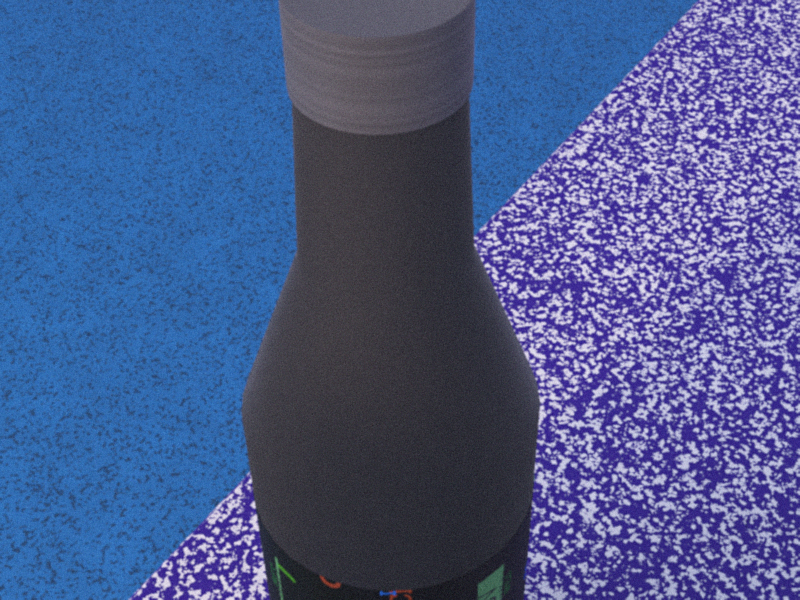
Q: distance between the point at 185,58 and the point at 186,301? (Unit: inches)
25.6
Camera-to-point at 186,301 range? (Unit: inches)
73.1
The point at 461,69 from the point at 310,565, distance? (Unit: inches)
4.3
